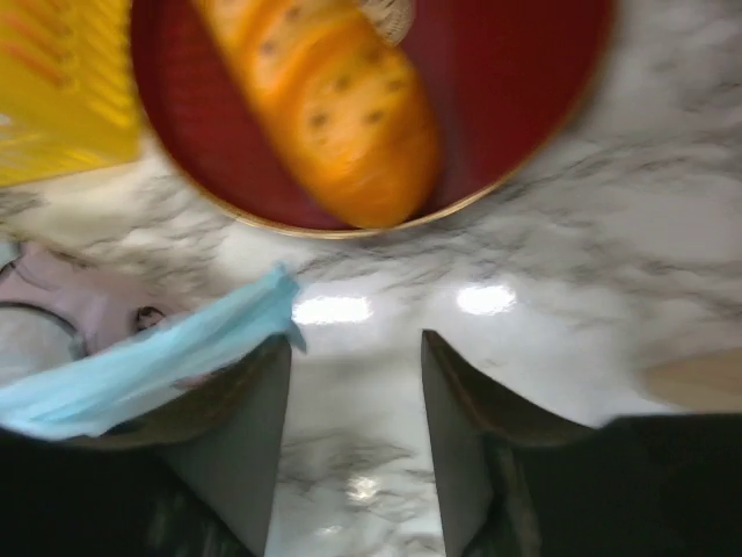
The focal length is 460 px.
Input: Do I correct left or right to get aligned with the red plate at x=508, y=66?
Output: From what I can see, right.
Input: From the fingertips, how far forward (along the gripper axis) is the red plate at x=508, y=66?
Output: Approximately 0.187 m.
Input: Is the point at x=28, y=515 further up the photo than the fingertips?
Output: No.
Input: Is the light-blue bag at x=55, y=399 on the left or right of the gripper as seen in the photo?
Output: Left!
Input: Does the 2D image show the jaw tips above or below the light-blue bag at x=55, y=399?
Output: The jaw tips appear above the light-blue bag at x=55, y=399 in the 2D image.
